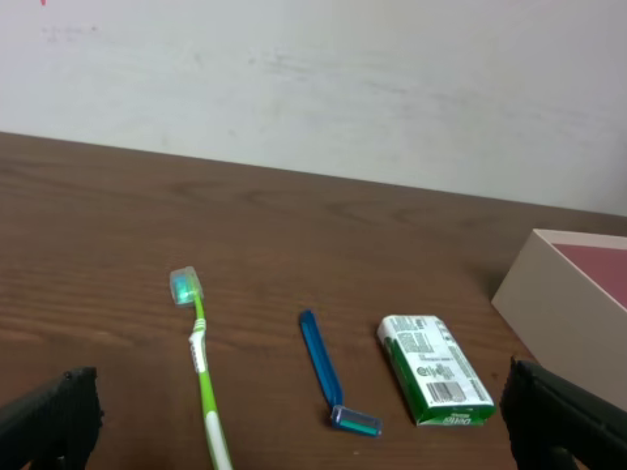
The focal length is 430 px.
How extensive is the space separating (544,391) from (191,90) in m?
0.542

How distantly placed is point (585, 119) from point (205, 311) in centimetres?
63.4

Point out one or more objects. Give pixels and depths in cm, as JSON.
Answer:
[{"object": "green toothbrush", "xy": [199, 359], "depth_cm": 29.0}, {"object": "green packet", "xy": [434, 370], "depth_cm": 30.8}, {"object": "blue razor", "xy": [320, 370], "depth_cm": 31.0}]

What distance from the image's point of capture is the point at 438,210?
0.618 meters

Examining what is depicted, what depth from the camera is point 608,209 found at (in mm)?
767

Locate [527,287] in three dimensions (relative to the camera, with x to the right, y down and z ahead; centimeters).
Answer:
(19.7, 4.9, 40.1)

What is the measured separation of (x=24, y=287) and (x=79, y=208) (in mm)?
128

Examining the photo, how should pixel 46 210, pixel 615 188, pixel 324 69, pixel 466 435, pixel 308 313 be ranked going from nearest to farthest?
pixel 466 435
pixel 308 313
pixel 46 210
pixel 324 69
pixel 615 188

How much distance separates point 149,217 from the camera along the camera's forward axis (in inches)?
17.27

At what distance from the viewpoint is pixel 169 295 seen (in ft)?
1.138

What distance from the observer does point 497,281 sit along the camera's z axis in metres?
0.491

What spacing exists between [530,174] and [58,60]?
69.7 centimetres

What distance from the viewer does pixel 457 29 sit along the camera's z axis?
1.803 ft

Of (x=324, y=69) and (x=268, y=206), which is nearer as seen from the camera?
(x=268, y=206)

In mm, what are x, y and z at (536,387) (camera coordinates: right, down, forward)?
(44, 30, 85)

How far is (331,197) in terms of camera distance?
22.69 inches

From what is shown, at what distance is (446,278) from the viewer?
18.56 inches

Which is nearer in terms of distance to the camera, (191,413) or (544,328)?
(191,413)
